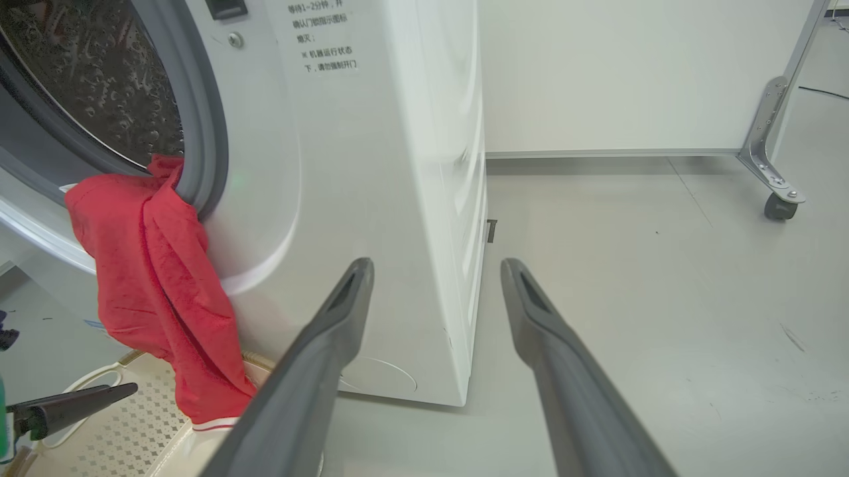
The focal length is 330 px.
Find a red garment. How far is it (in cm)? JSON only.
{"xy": [166, 313], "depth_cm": 27.3}
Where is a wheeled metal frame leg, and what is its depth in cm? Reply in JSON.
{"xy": [785, 199], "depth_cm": 51.6}
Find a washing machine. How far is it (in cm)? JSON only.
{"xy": [310, 97], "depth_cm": 15.7}
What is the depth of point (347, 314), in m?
0.08
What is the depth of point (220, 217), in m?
0.25
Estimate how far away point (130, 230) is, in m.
0.25
